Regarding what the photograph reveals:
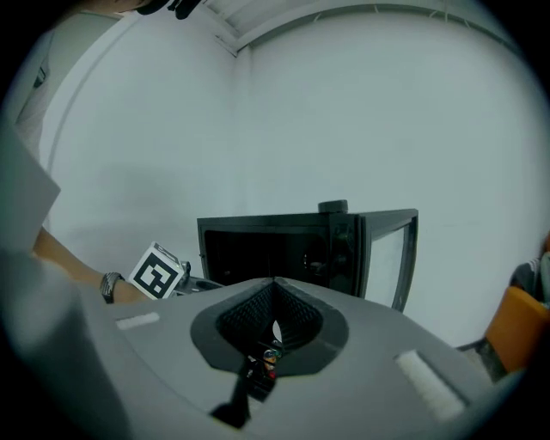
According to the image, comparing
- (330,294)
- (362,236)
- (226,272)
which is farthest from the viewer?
(226,272)

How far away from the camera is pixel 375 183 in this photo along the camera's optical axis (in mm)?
431

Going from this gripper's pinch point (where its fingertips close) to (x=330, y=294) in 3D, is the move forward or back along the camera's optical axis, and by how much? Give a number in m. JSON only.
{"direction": "back", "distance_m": 0.028}

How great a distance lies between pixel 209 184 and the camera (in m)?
0.697

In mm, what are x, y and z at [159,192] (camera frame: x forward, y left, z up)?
(486, 546, 125)

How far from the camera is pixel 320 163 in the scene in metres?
0.544

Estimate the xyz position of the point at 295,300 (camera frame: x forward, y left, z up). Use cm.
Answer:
(7.8, -1.3, -5.4)

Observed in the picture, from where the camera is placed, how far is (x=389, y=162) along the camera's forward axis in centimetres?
39.3

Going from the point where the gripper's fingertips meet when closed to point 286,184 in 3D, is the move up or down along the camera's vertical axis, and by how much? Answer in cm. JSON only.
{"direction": "up", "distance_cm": 22.9}

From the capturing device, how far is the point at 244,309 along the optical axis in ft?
0.229

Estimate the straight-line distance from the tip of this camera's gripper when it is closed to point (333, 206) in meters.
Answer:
0.101

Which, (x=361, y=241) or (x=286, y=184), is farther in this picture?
(x=286, y=184)

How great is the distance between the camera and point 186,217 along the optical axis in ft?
1.946

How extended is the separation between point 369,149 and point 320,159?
0.725ft

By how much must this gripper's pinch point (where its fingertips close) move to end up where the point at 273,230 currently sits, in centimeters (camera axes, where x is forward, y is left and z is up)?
(11.4, -0.4, 3.4)

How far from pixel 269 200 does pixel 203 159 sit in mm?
465

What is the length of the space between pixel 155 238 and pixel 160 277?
1.707 feet

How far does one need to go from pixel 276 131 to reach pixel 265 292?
79.1 cm

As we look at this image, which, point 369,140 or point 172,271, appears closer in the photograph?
point 172,271

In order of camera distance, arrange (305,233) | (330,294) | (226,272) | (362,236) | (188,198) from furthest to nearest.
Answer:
1. (188,198)
2. (226,272)
3. (305,233)
4. (362,236)
5. (330,294)

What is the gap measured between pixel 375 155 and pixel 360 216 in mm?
518

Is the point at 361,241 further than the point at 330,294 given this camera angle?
Yes

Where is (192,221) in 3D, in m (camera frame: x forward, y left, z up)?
(0.617, 0.434, -0.010)

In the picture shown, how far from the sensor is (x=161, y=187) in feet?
1.614

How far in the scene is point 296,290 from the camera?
8.5 centimetres

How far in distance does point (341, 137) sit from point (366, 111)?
7.32 inches

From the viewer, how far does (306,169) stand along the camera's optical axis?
580mm
